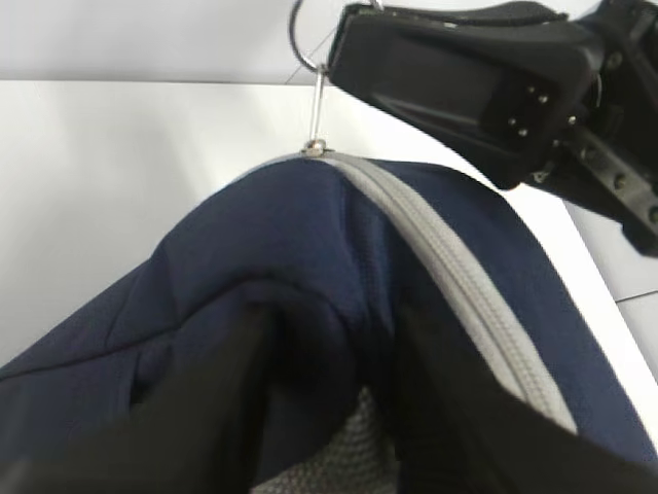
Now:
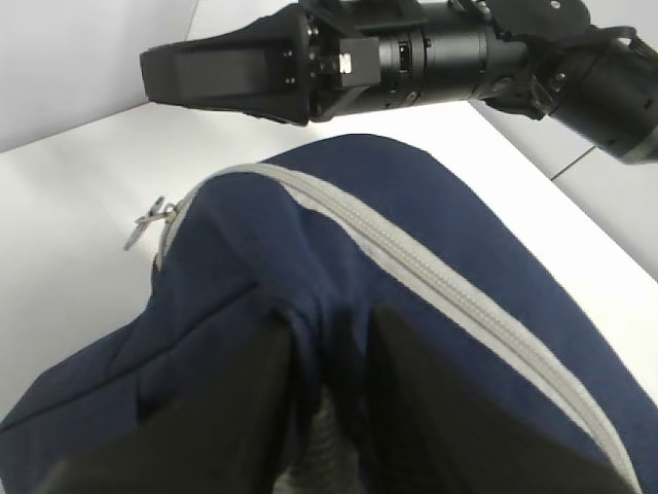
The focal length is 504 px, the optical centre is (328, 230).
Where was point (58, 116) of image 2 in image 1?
[185, 67]
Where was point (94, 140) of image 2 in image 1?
[209, 101]
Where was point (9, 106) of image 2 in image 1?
[150, 41]
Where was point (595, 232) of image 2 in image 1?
[644, 372]
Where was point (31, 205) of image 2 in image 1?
[132, 140]
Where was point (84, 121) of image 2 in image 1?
[206, 80]
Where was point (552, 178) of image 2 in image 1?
[617, 301]
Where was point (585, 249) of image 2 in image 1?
[630, 386]
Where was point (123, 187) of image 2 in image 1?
[220, 156]
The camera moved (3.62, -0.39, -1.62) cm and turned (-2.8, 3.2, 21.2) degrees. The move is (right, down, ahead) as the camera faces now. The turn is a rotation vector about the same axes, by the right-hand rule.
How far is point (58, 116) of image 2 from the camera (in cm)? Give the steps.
In image 1: (185, 67)
Lens distortion: small
Without the rotation = (185, 67) rotated by (2.8, -3.2, -21.2) degrees = (96, 107)
Parallax in x = 96 - 58 = 38 px
Pixels from centre = 96 - 328 = -232 px
Depth = (focal length · move right - pixels from centre · move ahead) / parallax = (504 · 3.62 - (-232) · (-1.62)) / 38 = (1824.48 - 375.84) / 38 = 1448.64 / 38 = 38.1 cm
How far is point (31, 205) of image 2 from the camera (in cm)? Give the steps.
In image 1: (132, 140)
Lens distortion: small
Without the rotation = (132, 140) rotated by (2.8, -3.2, -21.2) degrees = (73, 197)
Parallax in x = 73 - 31 = 42 px
Pixels from centre = 73 - 328 = -255 px
Depth = (focal length · move right - pixels from centre · move ahead) / parallax = (504 · 3.62 - (-255) · (-1.62)) / 42 = (1824.48 - 413.1) / 42 = 1411.38 / 42 = 33.6 cm
